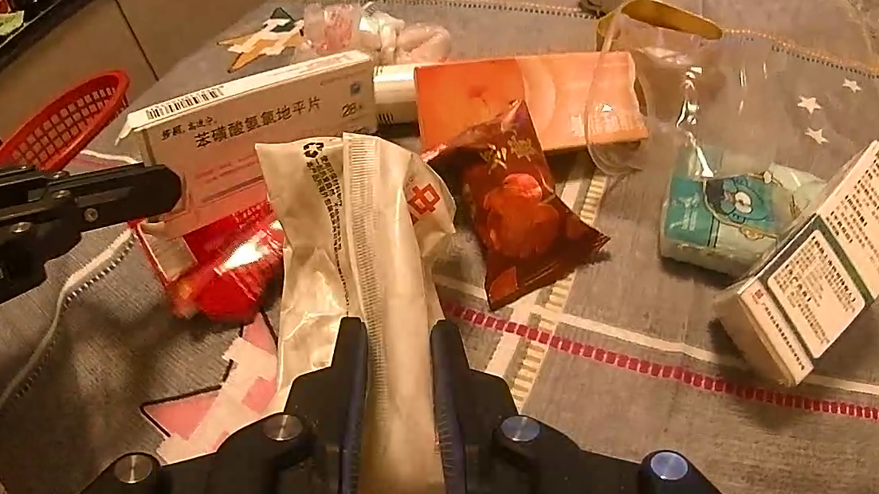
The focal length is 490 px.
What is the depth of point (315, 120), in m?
0.203
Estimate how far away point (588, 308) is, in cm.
15.9
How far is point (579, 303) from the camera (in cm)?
16.2
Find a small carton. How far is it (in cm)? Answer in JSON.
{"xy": [203, 135], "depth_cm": 17.8}
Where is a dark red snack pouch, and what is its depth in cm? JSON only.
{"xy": [496, 167], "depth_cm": 16.8}
